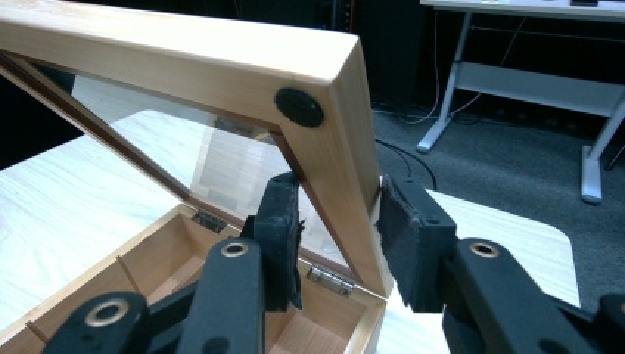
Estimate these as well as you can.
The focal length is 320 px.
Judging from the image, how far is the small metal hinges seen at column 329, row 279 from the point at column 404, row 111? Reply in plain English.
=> Between the small metal hinges seen at column 329, row 279 and the point at column 404, row 111, the distance is 211.8 cm.
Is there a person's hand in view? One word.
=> No
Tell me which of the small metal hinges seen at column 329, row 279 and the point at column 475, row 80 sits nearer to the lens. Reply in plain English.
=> Of the point at column 475, row 80 and the small metal hinges seen at column 329, row 279, the one nearer the lens is the small metal hinges seen at column 329, row 279.
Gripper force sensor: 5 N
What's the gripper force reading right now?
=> The gripper force reading is 5 N.
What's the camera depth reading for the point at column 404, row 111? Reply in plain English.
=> The z-distance from the camera to the point at column 404, row 111 is 221.3 cm.
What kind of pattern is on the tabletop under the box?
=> It has a pale, streaky wood-grain pattern.
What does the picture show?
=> A black two-fingered gripper is at the raised clear-panelled lid of a compartmented wooden box on a light table, with a desk and dark carpet behind.
